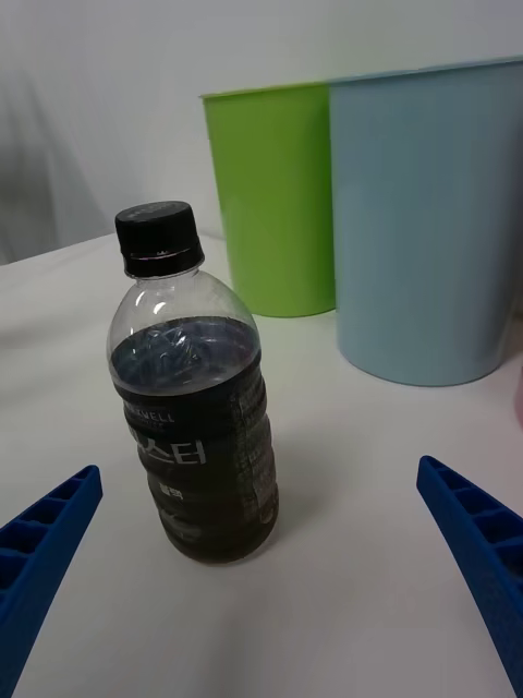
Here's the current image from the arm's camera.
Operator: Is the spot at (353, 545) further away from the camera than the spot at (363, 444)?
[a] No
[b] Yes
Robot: a
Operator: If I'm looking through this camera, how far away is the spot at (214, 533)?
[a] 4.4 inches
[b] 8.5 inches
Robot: b
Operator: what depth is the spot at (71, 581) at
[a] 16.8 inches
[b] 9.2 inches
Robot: b
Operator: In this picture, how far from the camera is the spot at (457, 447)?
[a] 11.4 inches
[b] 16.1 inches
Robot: a
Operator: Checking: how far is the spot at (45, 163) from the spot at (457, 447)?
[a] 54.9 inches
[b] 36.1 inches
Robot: a
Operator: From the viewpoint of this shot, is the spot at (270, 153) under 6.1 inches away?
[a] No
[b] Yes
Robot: a
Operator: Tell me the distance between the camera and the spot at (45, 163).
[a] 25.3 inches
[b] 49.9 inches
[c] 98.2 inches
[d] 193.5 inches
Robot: b
